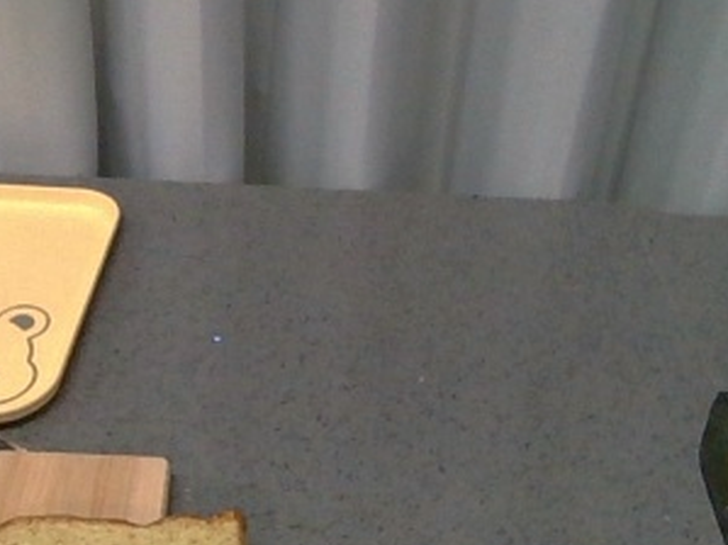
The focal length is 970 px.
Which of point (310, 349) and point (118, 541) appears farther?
point (310, 349)

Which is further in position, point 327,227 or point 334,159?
point 334,159

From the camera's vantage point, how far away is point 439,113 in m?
0.748

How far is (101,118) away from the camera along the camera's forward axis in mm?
717

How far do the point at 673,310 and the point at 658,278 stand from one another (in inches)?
1.31

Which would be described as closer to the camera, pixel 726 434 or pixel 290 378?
pixel 726 434

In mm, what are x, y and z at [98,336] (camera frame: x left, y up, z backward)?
(154, -38, -551)

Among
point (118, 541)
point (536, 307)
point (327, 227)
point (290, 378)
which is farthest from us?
point (327, 227)

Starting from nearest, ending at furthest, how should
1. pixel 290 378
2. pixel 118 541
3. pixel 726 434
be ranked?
pixel 726 434 → pixel 118 541 → pixel 290 378

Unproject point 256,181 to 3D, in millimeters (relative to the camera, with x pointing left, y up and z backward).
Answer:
(85, 73, -765)

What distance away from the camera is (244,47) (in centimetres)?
69.1

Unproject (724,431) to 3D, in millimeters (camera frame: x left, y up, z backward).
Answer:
(-35, -16, -105)

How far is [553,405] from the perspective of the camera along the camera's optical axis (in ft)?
1.777

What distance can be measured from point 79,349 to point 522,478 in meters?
0.246

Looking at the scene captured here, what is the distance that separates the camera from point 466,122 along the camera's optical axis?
0.749 meters

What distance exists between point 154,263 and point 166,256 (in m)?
0.011

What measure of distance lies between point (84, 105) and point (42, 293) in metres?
0.178

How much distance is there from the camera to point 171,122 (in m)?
0.699

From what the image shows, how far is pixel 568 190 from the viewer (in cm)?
74.8

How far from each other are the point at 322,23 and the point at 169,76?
0.116 m

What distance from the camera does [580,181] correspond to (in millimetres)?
751

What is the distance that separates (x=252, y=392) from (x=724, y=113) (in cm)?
40.5

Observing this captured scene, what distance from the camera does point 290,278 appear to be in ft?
2.023
